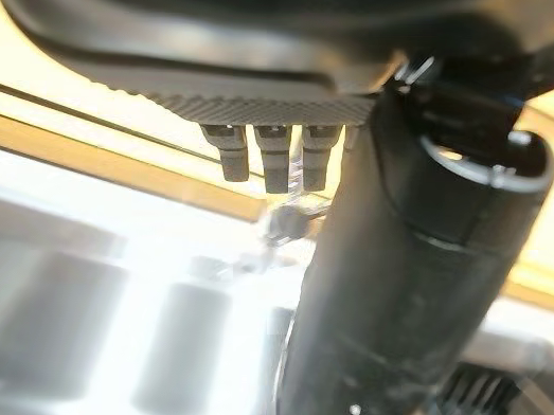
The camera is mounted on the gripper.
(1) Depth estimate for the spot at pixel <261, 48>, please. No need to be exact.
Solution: ~5 centimetres
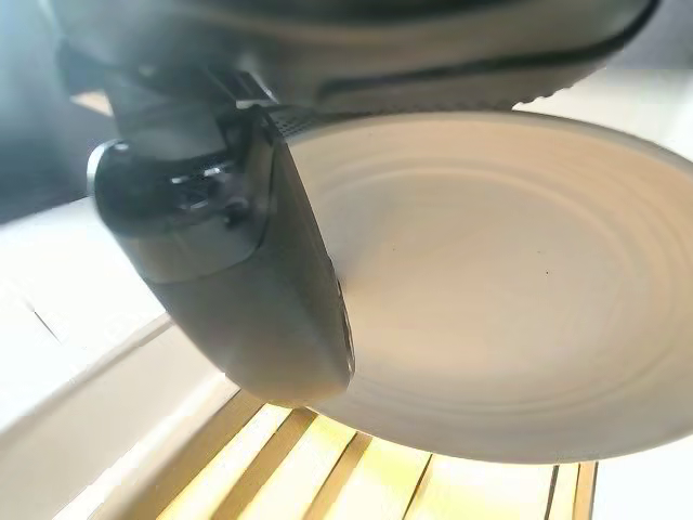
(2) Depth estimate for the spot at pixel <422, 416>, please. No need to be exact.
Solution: ~18 centimetres
